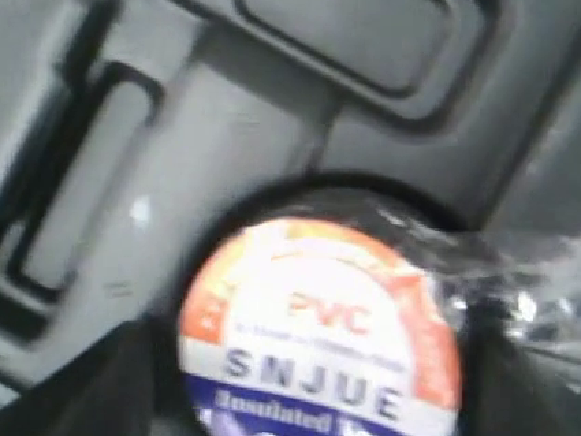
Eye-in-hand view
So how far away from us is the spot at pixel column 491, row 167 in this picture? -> 12.3 cm
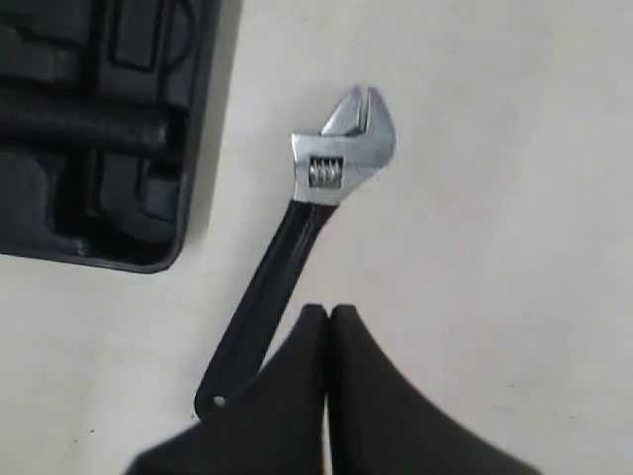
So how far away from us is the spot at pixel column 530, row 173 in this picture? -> 24.3 cm
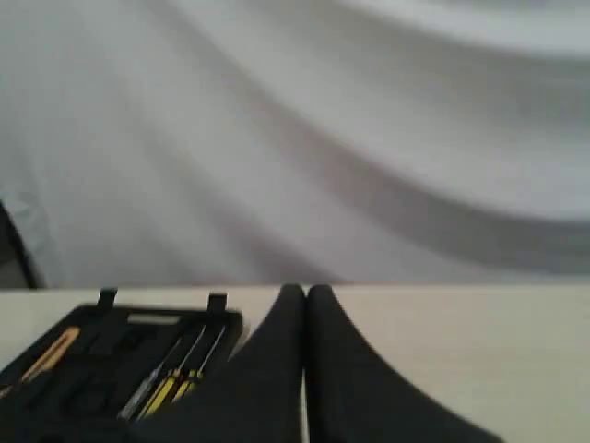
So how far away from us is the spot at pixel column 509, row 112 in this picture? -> 78.2 cm
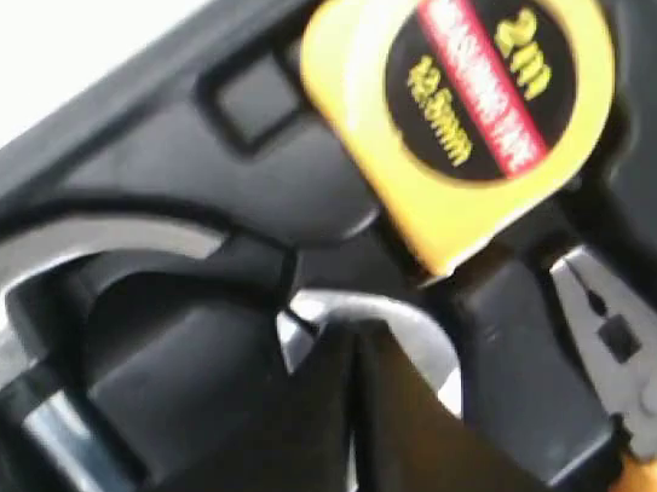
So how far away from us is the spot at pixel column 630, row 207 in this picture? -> 12.7 cm
